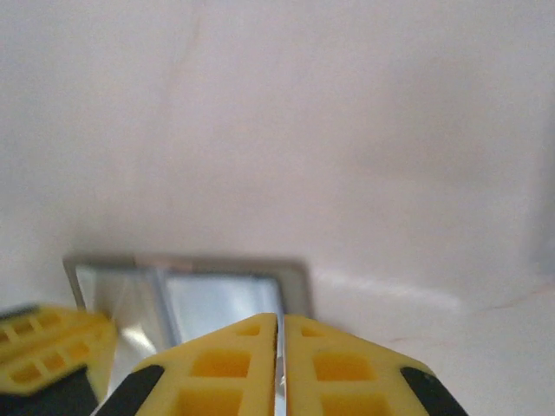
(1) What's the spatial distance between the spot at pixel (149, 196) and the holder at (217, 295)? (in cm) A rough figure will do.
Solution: distance from the spot at pixel (149, 196) to the holder at (217, 295) is roughly 6cm
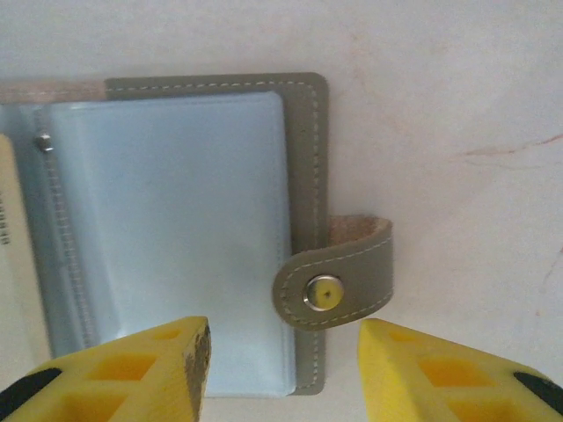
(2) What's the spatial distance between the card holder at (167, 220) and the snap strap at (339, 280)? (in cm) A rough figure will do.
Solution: distance from the card holder at (167, 220) to the snap strap at (339, 280) is roughly 5cm
